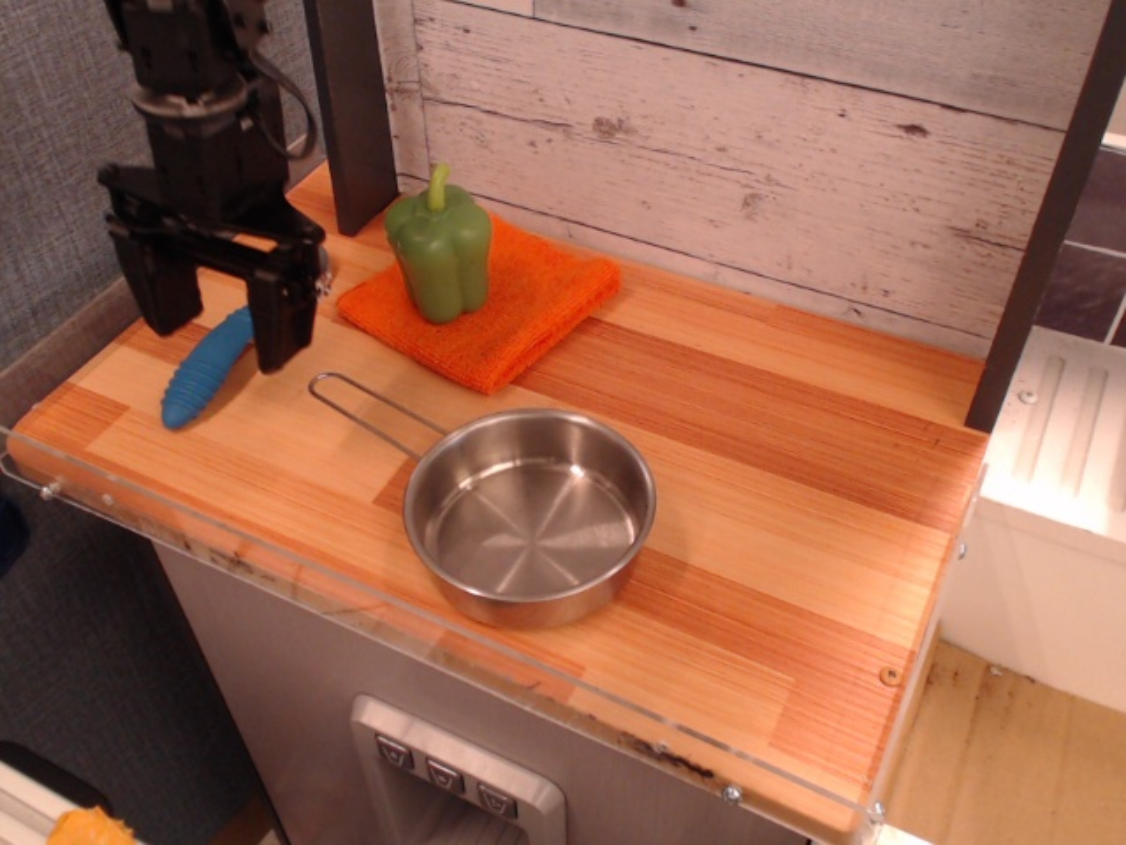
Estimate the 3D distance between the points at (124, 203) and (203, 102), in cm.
7.8
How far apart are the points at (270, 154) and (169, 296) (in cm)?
8.0
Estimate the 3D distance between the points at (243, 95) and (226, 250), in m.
0.062
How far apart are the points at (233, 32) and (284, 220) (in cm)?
6.9
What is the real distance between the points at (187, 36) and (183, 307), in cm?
13.3
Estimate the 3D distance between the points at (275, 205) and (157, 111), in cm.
5.6
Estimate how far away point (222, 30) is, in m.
0.372
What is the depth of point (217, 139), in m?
0.387
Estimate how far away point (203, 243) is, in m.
0.422
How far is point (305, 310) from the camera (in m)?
0.439
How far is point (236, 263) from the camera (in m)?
0.419
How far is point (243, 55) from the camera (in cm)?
37.7
